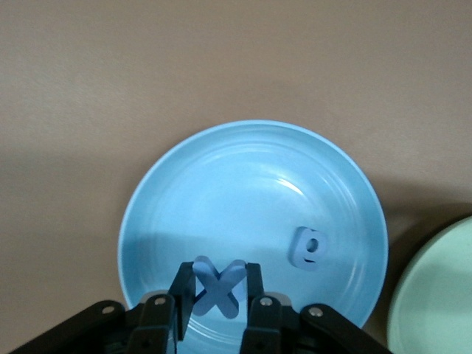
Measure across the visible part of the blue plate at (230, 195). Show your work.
Actual size: about 18.2 cm
Edges: (127, 207), (385, 229)
Size in pixels = sqrt((385 - 127)^2 + (229 - 207)^2) = 259 px
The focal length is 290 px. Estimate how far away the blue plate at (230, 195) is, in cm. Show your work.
Depth = focal length * actual size / size in pixels = 290 * 18.2 / 259 = 20.4 cm
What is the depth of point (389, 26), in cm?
22.3
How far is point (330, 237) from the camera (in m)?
0.22
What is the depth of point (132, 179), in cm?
22.2
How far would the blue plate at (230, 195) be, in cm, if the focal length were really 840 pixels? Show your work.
Depth = focal length * actual size / size in pixels = 840 * 18.2 / 259 = 59.0 cm
